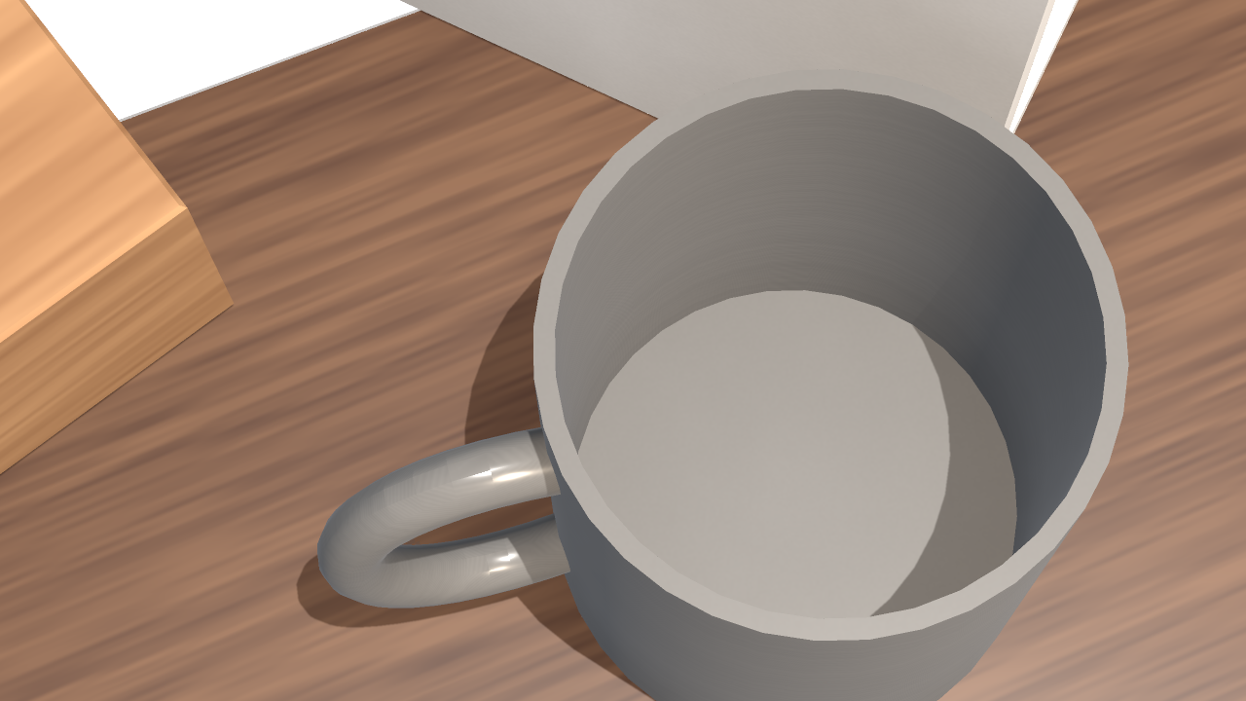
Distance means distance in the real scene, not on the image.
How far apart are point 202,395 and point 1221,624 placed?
17.9cm

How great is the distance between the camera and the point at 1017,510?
471 millimetres

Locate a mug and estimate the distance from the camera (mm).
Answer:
(787,401), 477 mm

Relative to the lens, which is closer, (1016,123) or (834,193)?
(834,193)

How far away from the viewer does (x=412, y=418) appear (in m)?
0.481

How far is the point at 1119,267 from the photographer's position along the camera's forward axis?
0.488 metres

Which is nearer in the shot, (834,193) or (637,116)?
(834,193)

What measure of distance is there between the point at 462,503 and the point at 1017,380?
0.350 ft

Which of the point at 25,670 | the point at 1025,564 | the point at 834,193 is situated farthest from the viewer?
the point at 25,670

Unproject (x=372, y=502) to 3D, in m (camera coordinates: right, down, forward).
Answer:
(-0.036, 0.022, 0.394)

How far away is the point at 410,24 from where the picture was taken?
19.75 inches

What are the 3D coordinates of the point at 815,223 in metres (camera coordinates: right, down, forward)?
(0.031, -0.020, 0.448)

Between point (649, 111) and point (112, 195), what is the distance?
10.4 cm

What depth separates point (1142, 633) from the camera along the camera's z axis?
0.470m

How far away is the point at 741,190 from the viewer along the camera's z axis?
0.428 metres

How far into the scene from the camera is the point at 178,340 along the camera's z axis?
48.2cm

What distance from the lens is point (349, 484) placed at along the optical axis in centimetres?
47.8
